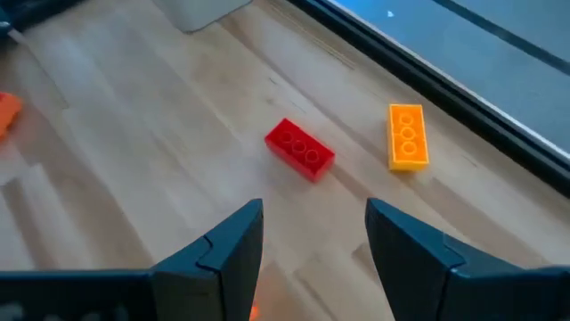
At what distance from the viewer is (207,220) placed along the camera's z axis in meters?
0.275

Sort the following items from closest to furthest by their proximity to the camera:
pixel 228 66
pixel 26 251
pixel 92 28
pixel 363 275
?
1. pixel 363 275
2. pixel 26 251
3. pixel 228 66
4. pixel 92 28

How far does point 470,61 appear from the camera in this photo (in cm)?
33.7

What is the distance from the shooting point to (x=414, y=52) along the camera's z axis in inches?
13.76

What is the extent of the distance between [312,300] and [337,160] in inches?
5.24

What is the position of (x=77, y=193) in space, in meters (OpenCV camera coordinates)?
(-0.218, 0.031, 0.292)

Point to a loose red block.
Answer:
(301, 148)

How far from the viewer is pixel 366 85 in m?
0.331

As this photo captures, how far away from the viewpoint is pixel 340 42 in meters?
0.360

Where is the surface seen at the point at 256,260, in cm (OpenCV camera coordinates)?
(-1.1, 3.1, 9.2)

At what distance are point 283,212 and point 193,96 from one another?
0.572ft

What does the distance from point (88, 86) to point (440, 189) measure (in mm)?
416

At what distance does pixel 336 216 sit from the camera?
27.0cm

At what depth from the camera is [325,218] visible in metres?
0.270

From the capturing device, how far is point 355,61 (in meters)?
0.346

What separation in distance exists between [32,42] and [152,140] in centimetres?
25.3

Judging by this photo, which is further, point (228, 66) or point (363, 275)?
point (228, 66)

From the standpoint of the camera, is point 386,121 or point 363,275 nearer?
point 363,275

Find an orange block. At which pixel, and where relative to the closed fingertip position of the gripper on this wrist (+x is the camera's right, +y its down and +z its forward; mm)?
(407,136), offset (104, -43, 172)
